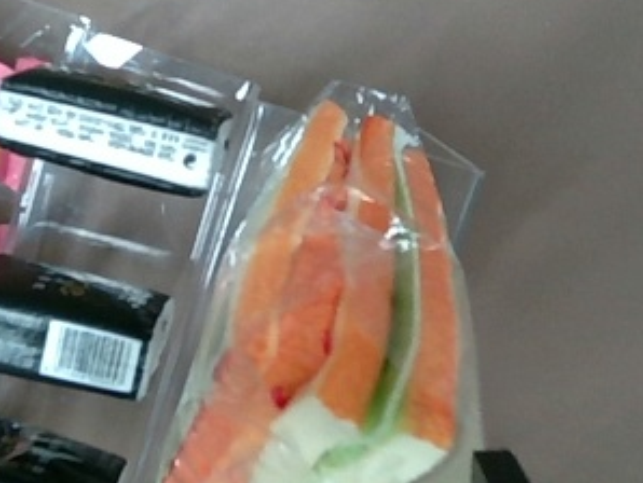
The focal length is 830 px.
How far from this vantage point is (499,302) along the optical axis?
434 mm

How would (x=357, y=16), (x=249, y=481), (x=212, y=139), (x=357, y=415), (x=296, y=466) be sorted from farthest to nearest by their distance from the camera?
(x=357, y=16) → (x=212, y=139) → (x=249, y=481) → (x=296, y=466) → (x=357, y=415)

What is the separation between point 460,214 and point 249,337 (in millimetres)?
258

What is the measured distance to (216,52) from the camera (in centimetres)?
40.3

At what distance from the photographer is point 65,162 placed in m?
0.27

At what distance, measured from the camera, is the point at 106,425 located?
444 millimetres

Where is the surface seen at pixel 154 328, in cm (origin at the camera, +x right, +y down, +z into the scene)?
(-5.9, 3.1, 29.6)

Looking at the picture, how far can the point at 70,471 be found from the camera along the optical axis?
320 millimetres

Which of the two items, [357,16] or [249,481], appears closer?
[249,481]

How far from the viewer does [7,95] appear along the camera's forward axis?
0.27 m

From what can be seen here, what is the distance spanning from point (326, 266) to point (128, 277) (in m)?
0.25

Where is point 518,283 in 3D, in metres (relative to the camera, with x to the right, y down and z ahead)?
(0.100, 0.021, 0.432)

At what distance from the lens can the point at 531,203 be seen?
0.42m

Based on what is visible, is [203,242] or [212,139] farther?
[203,242]

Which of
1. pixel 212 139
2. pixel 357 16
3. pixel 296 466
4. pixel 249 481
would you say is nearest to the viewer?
pixel 296 466

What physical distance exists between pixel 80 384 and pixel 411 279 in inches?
5.90

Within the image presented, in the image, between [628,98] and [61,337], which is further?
[628,98]

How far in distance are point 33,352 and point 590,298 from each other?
10.99 inches

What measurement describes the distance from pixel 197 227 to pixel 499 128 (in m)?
0.16

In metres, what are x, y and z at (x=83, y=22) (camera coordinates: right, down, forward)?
(-0.118, -0.108, 0.399)

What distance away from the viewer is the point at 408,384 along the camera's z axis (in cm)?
17.2

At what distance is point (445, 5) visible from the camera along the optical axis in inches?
15.72
